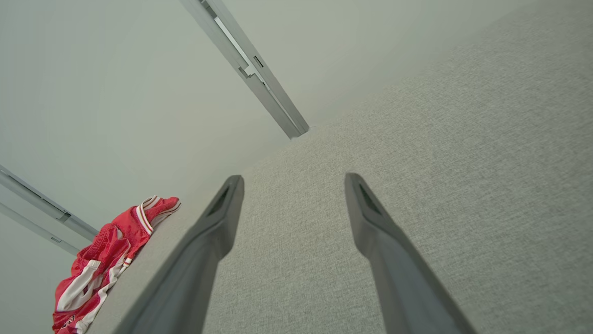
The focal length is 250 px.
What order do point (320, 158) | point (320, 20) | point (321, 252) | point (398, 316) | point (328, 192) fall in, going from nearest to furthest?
point (398, 316) < point (321, 252) < point (328, 192) < point (320, 158) < point (320, 20)

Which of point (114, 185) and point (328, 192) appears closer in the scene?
point (328, 192)

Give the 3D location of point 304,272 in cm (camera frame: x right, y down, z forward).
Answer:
(0.8, 10.0, 24.1)

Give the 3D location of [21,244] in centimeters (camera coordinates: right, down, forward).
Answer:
(-100.4, 28.4, 83.8)

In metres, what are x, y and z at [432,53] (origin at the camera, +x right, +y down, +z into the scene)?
(0.354, -0.296, 0.658)

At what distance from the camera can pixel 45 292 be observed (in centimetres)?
83.6

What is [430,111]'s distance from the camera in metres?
0.302

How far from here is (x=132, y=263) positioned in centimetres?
50.4

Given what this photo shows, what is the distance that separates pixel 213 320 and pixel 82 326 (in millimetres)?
355

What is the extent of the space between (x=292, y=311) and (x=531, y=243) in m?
0.181

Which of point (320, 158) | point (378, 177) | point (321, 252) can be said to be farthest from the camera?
point (320, 158)

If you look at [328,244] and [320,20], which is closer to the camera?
[328,244]

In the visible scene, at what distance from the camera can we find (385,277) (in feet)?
0.234

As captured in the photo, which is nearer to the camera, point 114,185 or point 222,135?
point 222,135

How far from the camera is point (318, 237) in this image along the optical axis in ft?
0.852

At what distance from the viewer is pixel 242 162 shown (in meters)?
0.859

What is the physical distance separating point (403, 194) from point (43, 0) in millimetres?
922

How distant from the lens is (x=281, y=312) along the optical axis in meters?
0.227

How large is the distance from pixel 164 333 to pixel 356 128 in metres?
0.348

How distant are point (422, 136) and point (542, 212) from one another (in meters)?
0.130

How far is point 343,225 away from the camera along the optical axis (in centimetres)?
25.2

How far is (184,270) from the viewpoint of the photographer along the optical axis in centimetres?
6.6
